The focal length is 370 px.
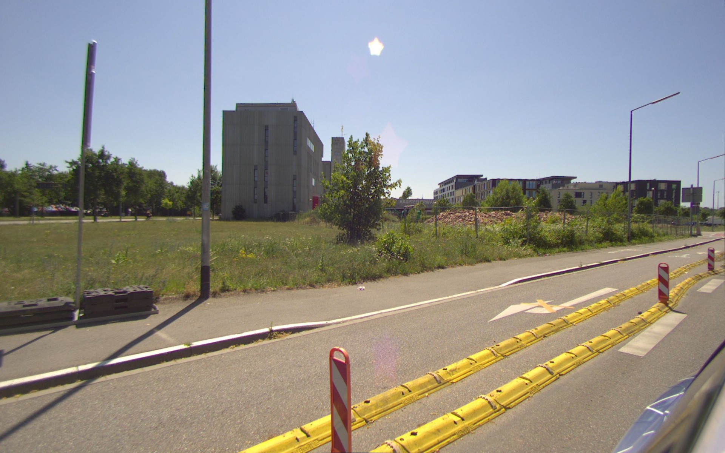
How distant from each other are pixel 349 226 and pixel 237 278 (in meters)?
11.5

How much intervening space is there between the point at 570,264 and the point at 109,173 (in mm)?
58719

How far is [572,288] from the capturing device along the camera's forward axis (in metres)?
8.22

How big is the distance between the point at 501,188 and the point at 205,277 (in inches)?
2847

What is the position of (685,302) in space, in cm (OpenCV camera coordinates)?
(596, 141, 681)

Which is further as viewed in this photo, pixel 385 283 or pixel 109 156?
pixel 109 156

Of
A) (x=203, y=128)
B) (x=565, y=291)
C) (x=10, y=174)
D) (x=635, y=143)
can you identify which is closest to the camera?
(x=203, y=128)

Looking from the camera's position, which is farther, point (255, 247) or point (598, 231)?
point (598, 231)

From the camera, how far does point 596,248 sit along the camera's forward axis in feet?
60.8

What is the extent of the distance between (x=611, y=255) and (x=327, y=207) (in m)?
12.5

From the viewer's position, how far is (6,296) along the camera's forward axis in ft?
17.0

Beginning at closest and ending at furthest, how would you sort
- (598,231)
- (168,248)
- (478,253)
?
(168,248) → (478,253) → (598,231)

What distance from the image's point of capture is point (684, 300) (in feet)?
22.9

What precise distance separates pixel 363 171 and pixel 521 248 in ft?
27.6

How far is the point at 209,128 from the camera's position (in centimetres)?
640

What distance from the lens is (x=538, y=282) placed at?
356 inches

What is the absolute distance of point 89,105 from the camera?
4.75 metres

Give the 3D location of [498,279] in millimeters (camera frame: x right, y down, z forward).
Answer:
(3458, 1368, 9230)

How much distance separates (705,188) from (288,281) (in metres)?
47.1

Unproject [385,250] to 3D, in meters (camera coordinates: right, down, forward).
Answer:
(0.80, 0.79, 10.93)

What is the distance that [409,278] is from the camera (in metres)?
9.34

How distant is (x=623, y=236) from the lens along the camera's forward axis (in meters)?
24.0
